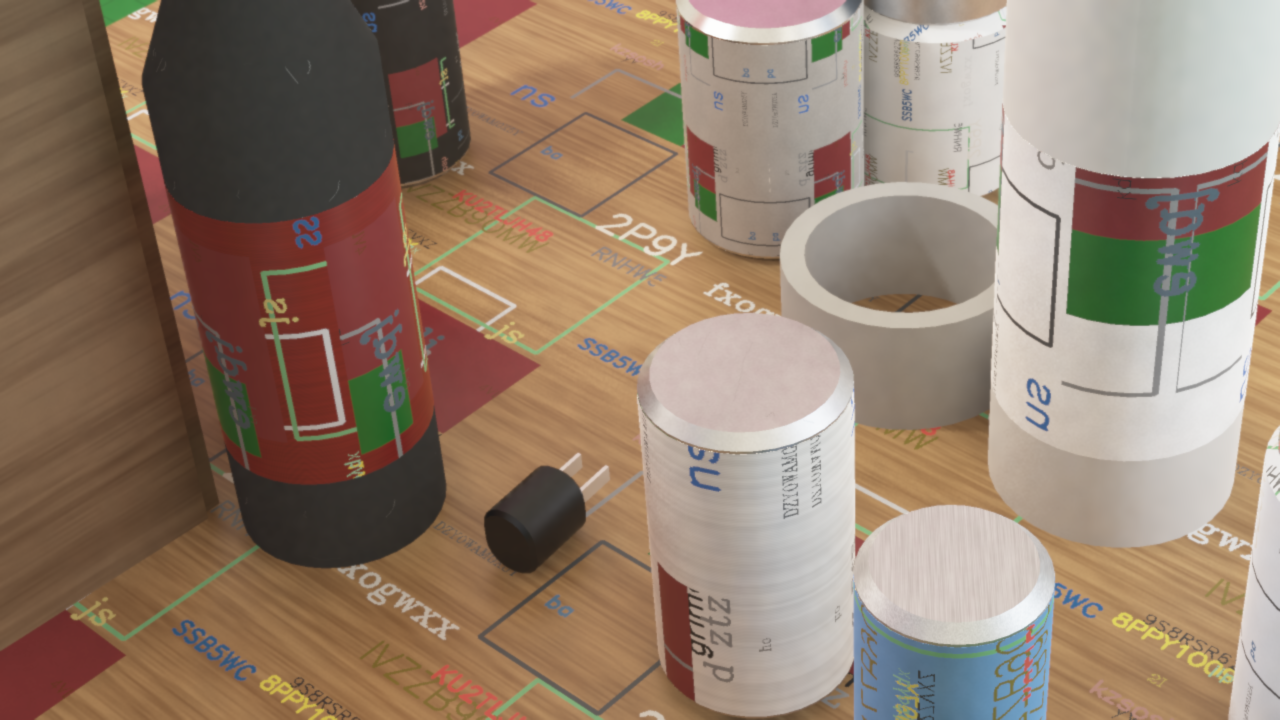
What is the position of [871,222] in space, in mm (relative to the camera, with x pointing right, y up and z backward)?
(91, 54, -894)

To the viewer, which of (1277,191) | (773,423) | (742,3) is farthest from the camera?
(1277,191)

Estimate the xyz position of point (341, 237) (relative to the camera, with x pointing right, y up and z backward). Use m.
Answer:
(-0.096, 0.039, -0.730)

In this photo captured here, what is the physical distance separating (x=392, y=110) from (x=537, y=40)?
144 mm

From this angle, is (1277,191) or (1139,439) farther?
(1277,191)

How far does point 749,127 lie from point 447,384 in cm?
15.6

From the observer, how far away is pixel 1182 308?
73.0 centimetres

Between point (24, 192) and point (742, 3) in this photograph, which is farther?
point (742, 3)

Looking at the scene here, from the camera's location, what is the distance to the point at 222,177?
70.9 centimetres

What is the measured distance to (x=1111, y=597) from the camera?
0.775 m

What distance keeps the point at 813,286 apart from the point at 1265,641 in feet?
0.783

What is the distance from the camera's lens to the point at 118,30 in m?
1.128

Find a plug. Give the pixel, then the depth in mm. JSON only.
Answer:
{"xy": [540, 515], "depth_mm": 790}

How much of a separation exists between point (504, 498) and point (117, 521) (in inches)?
5.43

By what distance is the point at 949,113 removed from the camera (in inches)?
36.52

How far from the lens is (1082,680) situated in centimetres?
74.6

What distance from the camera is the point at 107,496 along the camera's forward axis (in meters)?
0.795

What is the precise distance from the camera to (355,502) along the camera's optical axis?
2.605 ft
